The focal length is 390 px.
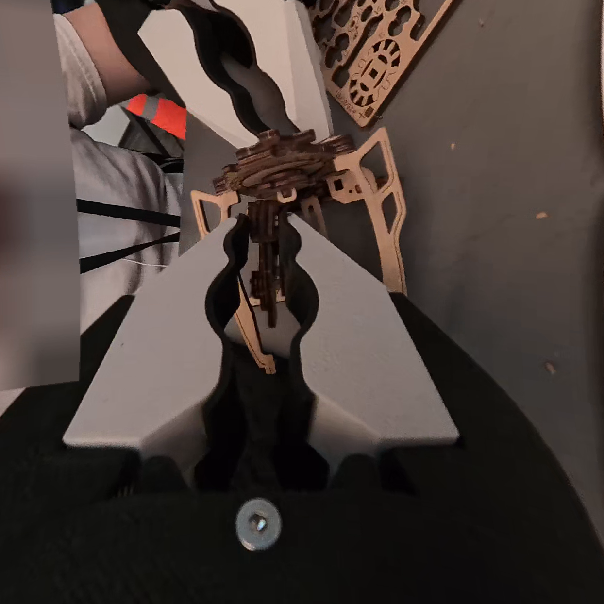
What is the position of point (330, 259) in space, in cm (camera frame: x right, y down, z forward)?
(0.7, -1.3, 10.8)

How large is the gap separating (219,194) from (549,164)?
10.9 cm

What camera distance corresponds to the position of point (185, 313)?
88mm

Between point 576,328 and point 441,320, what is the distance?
39 millimetres

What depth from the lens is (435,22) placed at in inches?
5.75

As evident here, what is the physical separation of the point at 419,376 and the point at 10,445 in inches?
2.83

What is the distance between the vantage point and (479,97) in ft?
0.448

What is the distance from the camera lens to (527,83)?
0.124 metres

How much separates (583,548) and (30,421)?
8.4 cm

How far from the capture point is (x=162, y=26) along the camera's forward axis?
15.4 cm

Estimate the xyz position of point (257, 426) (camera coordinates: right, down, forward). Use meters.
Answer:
(-0.022, 0.056, 0.190)

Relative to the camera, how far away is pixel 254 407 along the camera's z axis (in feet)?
0.637

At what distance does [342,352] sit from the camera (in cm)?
8.3

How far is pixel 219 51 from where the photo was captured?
18.5cm

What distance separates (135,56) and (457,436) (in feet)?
0.649

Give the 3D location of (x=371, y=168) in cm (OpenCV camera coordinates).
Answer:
(2.9, -5.9, 16.6)

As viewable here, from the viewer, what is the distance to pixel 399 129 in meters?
0.164
